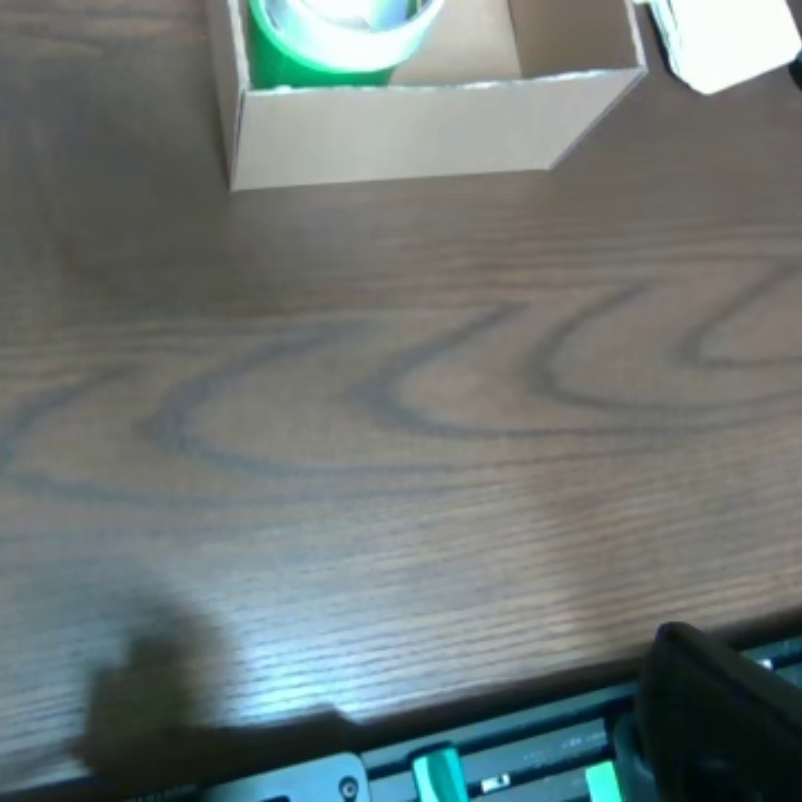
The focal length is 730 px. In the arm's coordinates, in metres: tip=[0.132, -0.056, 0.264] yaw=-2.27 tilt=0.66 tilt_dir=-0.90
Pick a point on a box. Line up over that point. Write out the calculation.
Box: pixel (484, 119)
Where the gripper would land: (217, 568)
Offset right in the image ≈ 0.119 m
Offset up in the image ≈ 0.218 m
Image right, in the arm's axes = (cos(yaw), sin(yaw)) = (cos(-2.27), sin(-2.27)) = (-0.644, -0.765)
Image up, in the arm's axes = (-sin(yaw), cos(yaw)) = (0.765, -0.644)
Move = offset right × image right + offset up × image up = 0.119 × (-0.644, -0.765) + 0.218 × (0.765, -0.644) = (0.090, -0.231) m
New position = tip + move = (0.132, -0.056) + (0.090, -0.231) = (0.222, -0.287) m
Distance to move = √(0.090² + (-0.231)²) = 0.248 m
Lined up before the move (within 0.02 m)? 0.248 ≥ 0.02, so no
